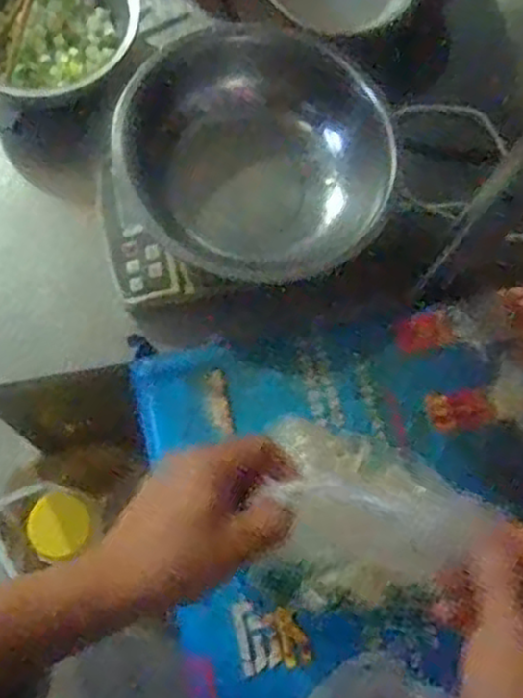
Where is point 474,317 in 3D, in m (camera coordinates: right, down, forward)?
(0.182, -0.027, 0.656)

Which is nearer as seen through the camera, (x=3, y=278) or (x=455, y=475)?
(x=455, y=475)

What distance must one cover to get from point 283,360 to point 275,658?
0.233 m

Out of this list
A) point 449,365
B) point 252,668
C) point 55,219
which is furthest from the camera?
point 55,219

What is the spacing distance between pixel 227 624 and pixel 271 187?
0.374 m

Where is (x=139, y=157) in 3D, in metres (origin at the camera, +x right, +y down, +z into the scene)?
(-0.106, -0.166, 0.642)

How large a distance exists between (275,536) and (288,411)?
0.186m

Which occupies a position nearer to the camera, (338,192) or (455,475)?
(455,475)

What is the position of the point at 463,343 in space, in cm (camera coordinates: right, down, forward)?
(17.1, -0.5, 64.7)

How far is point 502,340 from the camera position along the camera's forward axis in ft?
2.140

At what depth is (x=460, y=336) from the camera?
2.128ft

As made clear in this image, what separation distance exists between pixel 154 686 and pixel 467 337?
0.377m

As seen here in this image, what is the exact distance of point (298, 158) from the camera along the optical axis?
26.76 inches

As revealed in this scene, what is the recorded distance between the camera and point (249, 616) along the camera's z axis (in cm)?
56.8

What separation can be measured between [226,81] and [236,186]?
0.090 m

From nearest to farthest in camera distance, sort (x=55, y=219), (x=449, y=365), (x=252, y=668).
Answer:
(x=252, y=668)
(x=449, y=365)
(x=55, y=219)

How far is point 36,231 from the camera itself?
703 mm

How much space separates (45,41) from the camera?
72.5 centimetres

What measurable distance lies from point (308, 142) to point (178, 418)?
0.277 metres

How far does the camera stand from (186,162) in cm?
65.9

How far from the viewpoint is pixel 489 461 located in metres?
0.624

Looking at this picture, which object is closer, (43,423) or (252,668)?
(252,668)

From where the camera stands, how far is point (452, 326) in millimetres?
651
